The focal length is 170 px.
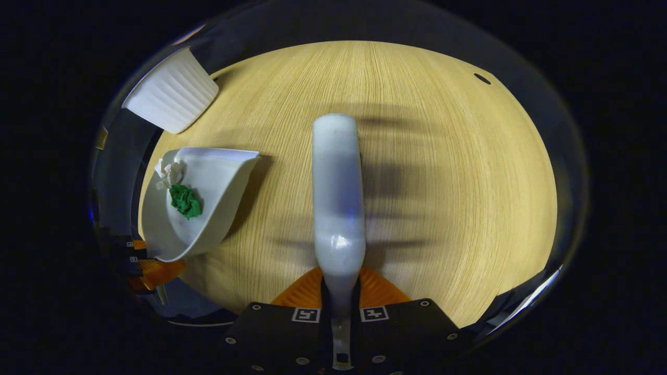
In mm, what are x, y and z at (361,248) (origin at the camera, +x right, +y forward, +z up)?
(18, 103, -42)

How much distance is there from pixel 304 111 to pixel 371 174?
0.460 ft

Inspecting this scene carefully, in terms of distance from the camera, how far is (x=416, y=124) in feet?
0.589

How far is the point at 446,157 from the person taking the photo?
0.542 feet

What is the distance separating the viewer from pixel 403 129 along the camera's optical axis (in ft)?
0.594

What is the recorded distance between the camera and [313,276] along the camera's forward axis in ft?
0.371

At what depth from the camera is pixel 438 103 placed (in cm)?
18.1

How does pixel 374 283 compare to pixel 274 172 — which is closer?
pixel 374 283

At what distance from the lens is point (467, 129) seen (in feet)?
0.544

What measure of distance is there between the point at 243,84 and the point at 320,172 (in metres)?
0.373

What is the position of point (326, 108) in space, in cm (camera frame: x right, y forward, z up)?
(-1.1, 20.5, 13.2)

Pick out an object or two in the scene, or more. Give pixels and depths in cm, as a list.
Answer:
- small broom (337, 198): 10.7 cm

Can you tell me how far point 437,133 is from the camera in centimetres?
17.3

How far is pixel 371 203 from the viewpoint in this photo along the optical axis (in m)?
0.170

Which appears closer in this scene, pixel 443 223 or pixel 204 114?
pixel 443 223

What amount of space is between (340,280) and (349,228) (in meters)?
0.041

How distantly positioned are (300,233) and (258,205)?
0.220 feet

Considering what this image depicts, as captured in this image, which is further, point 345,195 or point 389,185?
point 389,185
